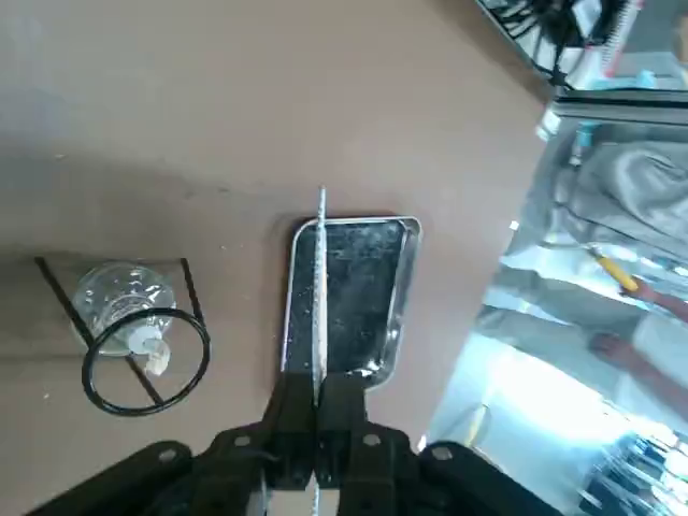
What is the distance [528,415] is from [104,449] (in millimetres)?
3735

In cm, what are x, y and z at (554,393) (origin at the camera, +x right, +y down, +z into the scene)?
(186.3, 118.7, 372.1)

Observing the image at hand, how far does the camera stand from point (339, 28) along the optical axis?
422mm

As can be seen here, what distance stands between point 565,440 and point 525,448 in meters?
1.04

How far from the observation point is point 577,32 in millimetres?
605

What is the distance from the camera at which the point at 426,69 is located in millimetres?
512

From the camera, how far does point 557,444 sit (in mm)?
4294

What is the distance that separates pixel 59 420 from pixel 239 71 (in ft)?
1.17

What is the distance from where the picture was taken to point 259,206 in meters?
0.43

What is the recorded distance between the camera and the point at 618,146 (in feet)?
4.55

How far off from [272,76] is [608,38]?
0.55 m

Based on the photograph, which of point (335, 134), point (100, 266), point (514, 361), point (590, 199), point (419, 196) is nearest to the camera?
point (100, 266)

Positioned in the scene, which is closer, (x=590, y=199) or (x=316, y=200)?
(x=316, y=200)

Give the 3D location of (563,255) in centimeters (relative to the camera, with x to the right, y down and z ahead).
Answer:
(84.8, -2.8, 162.1)

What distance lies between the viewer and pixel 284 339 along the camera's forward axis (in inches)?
19.69

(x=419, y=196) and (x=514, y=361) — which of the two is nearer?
(x=419, y=196)

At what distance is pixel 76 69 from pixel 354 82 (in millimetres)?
262

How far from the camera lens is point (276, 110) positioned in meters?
0.41

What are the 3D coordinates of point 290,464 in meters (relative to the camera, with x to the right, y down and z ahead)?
(-0.015, 0.053, 0.109)

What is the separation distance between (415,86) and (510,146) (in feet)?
0.81

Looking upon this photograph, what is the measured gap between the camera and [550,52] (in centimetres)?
63.2

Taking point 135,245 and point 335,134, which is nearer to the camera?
point 135,245

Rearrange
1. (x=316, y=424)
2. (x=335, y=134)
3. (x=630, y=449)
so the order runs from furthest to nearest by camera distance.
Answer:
(x=630, y=449)
(x=335, y=134)
(x=316, y=424)
